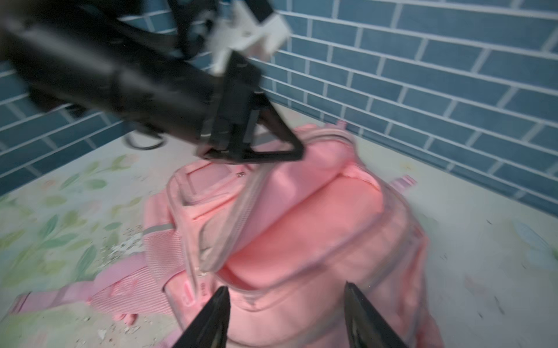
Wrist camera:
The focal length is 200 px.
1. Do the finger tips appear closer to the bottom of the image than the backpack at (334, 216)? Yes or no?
yes
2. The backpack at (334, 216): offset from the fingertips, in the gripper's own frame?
2.5 inches right, 2.2 inches down, 5.2 inches forward
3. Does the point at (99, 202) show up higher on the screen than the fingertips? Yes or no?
yes
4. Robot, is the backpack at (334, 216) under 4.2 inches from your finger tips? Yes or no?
no
